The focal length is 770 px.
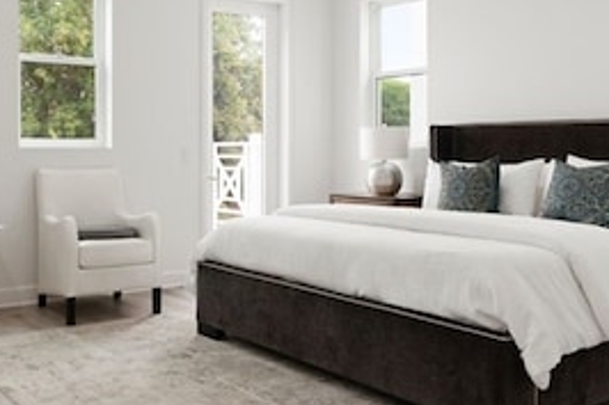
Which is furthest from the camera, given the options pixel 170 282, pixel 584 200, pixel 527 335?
pixel 170 282

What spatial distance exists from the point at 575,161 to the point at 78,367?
293 centimetres

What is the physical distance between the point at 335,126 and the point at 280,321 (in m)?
3.31

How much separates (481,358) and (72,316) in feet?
8.81

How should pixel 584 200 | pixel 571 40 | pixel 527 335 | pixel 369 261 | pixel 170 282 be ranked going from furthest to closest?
1. pixel 170 282
2. pixel 571 40
3. pixel 584 200
4. pixel 369 261
5. pixel 527 335

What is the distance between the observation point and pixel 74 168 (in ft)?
17.8

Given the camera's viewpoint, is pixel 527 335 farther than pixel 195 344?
No

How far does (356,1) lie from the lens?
6543 millimetres

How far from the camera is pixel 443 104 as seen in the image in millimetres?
5849

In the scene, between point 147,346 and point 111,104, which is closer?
point 147,346

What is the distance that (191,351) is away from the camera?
4.10 m

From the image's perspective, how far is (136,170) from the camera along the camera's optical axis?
571 cm

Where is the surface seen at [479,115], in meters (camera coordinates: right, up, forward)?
(1.26, 0.64, 5.58)

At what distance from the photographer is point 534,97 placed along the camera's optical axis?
5.22 m

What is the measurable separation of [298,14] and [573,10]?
2431 millimetres

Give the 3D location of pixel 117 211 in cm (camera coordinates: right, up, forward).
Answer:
(-130, -5, 533)

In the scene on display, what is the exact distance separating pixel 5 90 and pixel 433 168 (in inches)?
115

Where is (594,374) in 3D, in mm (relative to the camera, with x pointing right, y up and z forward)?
(1106, -648, 3073)

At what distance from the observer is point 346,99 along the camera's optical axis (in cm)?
673

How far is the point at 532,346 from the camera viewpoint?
2718mm

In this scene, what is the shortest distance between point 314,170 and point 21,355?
11.1 feet

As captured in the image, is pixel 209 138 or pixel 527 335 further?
pixel 209 138

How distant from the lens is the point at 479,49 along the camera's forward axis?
5562 millimetres
